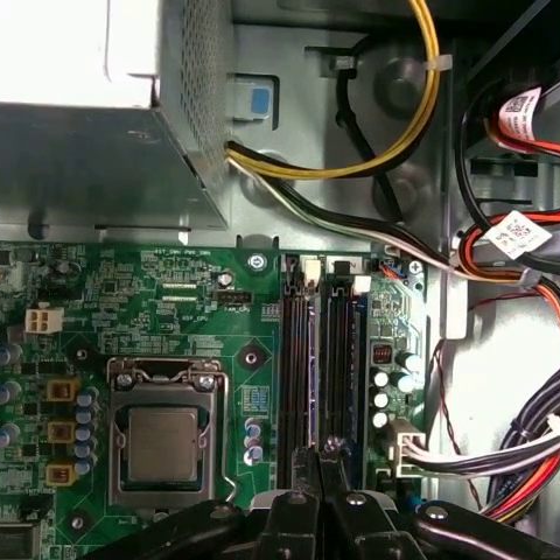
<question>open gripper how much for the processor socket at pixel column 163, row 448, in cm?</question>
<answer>3.0 cm</answer>
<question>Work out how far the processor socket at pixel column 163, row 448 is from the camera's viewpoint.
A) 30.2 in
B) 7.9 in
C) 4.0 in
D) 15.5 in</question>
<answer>B</answer>
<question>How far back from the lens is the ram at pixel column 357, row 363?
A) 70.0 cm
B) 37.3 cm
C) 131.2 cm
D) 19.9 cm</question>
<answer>D</answer>
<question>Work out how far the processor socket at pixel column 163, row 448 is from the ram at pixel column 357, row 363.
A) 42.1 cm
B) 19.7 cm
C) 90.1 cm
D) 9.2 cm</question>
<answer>D</answer>
